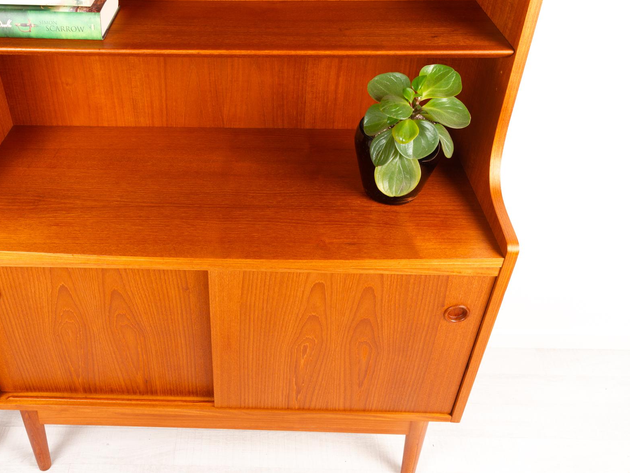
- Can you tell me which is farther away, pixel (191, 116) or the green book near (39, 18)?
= pixel (191, 116)
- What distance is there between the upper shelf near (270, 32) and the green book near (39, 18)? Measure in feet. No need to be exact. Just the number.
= 1
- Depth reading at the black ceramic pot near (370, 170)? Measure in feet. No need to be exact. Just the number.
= 4
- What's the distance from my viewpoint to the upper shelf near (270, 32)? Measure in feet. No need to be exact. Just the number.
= 4
